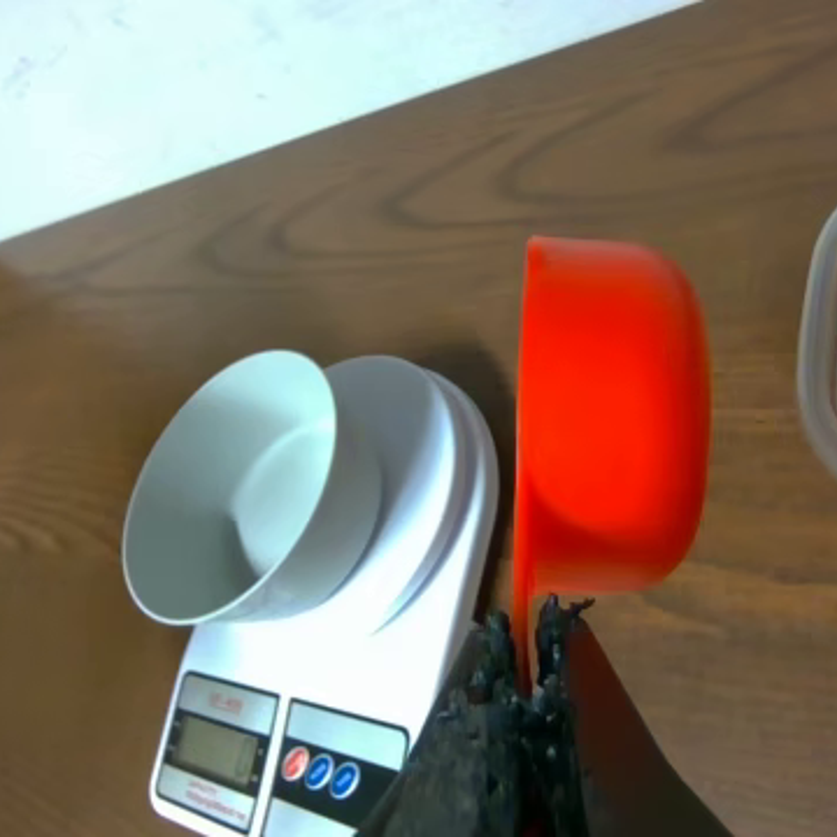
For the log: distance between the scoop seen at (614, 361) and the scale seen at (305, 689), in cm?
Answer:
27.2
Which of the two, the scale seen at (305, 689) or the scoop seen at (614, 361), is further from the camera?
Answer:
scale
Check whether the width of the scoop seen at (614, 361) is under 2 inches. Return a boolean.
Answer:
true
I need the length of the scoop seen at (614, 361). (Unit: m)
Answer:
0.047
